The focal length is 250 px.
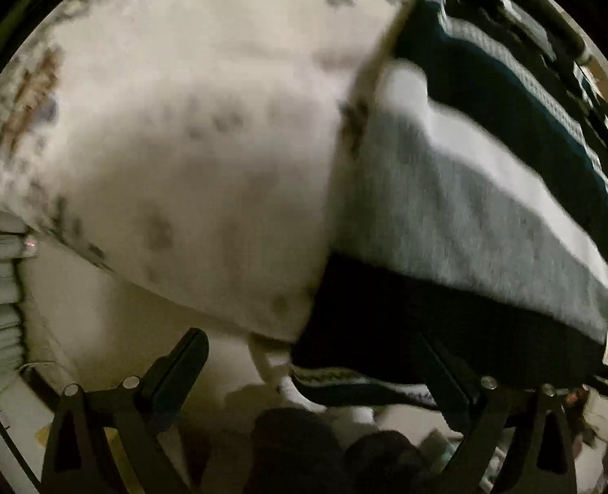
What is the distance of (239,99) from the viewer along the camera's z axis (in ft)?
0.338

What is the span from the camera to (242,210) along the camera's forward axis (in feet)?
0.358

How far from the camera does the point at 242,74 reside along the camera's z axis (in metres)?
0.103

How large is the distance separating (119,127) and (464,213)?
188mm

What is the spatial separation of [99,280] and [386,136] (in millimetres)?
198

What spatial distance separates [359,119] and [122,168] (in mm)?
126

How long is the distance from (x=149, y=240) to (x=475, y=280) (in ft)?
0.547

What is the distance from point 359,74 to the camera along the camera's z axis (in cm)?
10.4

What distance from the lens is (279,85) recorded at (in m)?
0.103

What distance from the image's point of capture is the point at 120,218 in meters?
0.107

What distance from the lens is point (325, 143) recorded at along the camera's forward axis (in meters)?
0.105

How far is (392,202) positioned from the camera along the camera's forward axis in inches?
3.86

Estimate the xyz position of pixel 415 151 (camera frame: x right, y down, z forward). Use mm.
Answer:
(48, -42, 94)

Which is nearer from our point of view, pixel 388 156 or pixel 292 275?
pixel 388 156

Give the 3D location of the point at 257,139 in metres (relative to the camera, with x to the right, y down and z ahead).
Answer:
(-0.021, -0.049, 0.104)

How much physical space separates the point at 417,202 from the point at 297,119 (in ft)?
0.215

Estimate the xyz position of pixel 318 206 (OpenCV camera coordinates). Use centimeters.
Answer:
(0.6, -1.8, 10.9)

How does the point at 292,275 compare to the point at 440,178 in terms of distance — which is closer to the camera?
the point at 440,178

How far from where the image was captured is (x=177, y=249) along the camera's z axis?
113 millimetres

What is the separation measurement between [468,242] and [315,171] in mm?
78
